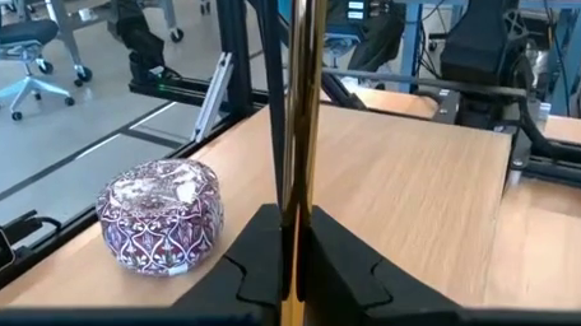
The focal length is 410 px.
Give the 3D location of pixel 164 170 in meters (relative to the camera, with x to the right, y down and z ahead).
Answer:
(-0.068, 0.004, 0.218)

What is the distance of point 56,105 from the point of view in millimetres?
2984

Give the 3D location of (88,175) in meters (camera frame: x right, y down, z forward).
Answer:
(-1.081, 0.065, 2.124)

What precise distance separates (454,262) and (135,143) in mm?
2432

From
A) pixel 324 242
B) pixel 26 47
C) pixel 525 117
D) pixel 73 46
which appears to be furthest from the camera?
pixel 73 46

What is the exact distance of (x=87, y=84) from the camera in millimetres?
3319

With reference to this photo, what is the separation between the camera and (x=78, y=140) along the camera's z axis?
2482 millimetres

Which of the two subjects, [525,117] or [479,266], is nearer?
[479,266]

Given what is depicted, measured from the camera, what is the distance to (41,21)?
294.3 centimetres

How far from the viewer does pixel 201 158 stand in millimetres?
573

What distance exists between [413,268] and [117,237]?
14.0cm

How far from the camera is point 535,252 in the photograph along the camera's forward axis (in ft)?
1.360

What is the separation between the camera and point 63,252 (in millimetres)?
435

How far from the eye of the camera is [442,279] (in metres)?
0.198

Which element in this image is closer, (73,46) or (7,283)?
(7,283)

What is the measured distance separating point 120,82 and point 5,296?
10.652ft

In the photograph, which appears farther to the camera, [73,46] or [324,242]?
[73,46]

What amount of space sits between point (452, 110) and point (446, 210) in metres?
0.424

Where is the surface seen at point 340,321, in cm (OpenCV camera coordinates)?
(0.8, 2.6, 7.0)

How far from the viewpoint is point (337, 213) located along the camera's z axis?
0.242 meters

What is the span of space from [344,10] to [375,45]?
357mm

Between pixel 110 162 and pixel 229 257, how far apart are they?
93.62 inches

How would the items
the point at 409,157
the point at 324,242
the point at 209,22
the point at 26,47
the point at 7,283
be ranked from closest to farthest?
the point at 324,242, the point at 409,157, the point at 7,283, the point at 26,47, the point at 209,22
